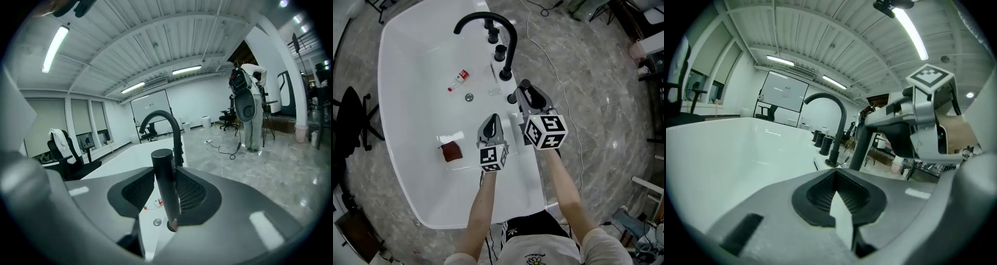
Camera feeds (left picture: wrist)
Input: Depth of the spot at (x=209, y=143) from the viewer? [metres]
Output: Close to 1.81 m.
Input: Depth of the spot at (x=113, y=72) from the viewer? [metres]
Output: Close to 2.03 m.
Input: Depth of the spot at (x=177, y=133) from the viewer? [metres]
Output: Close to 0.25 m.
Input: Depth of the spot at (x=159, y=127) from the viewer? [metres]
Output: Close to 4.18 m.
